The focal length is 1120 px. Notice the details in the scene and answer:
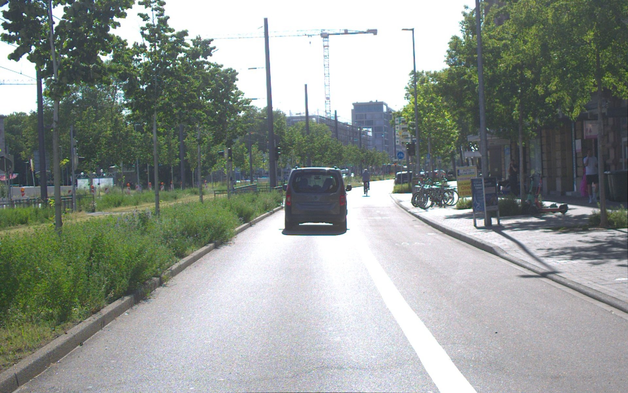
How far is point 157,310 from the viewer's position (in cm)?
1289

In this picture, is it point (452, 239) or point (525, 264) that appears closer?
point (525, 264)

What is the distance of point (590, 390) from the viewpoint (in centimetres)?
796

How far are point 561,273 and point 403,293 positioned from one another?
3272mm

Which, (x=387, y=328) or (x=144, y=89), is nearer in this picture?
(x=387, y=328)

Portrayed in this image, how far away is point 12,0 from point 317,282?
18.8 feet

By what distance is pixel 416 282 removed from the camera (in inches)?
629

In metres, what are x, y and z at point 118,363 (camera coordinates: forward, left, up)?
(9.28, 1.60, -1.41)

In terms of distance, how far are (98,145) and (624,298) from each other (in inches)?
2279

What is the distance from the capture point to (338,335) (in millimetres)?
10935

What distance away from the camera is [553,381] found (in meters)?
8.38

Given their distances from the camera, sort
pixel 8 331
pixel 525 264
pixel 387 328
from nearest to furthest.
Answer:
pixel 8 331 < pixel 387 328 < pixel 525 264

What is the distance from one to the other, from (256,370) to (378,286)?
6795mm

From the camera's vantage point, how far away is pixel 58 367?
29.5 feet

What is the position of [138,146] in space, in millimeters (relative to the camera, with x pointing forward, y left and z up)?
(79043, 12223, 3184)

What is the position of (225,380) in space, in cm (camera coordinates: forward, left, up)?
(855, 66, -142)

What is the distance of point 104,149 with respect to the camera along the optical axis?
68677 millimetres

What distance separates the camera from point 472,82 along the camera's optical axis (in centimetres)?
4170

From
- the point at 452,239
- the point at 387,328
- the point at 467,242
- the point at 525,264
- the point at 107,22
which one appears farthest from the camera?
the point at 452,239

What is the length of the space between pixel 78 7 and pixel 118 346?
6.79 meters

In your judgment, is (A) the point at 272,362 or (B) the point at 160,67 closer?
(A) the point at 272,362

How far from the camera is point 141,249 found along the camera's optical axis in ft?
47.1

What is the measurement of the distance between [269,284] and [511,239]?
8.72 m
